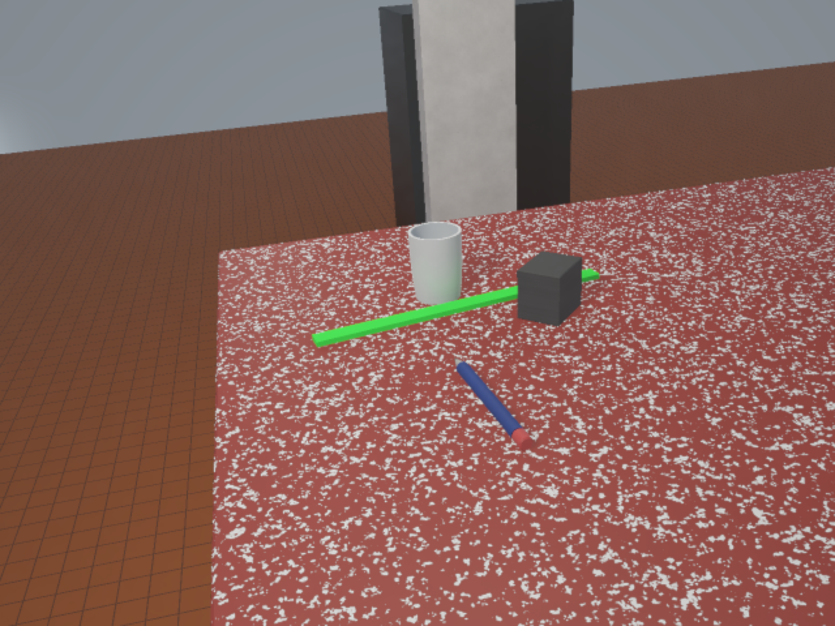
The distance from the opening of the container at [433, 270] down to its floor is 6.0 centimetres.
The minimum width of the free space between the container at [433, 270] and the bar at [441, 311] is 0.7 centimetres.
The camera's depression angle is 26 degrees.
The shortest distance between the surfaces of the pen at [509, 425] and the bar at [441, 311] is 8.1 centimetres.
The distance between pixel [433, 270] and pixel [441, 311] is 3.7 centimetres.
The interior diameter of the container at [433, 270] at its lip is 4.3 centimetres.
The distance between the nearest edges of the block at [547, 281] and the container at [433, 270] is 6.4 centimetres.
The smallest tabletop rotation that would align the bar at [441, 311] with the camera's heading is 69 degrees.
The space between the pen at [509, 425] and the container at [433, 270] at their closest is 10.9 centimetres.
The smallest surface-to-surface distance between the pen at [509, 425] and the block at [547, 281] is 9.1 centimetres.
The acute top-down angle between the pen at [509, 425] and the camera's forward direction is 17 degrees.
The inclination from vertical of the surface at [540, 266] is 89 degrees.
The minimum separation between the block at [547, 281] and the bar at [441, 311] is 0.8 centimetres.
